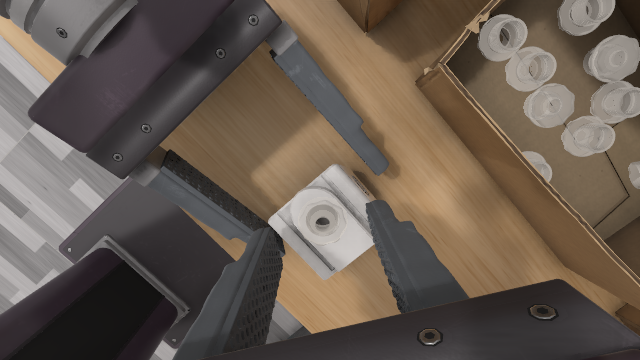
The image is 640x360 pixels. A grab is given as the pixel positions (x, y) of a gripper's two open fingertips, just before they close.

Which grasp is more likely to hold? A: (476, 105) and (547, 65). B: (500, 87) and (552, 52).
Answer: B

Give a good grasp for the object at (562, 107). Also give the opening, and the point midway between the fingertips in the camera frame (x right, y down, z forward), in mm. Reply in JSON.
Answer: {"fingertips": [[494, 91], [557, 45]], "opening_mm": 50, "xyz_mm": [144, -78, 236]}

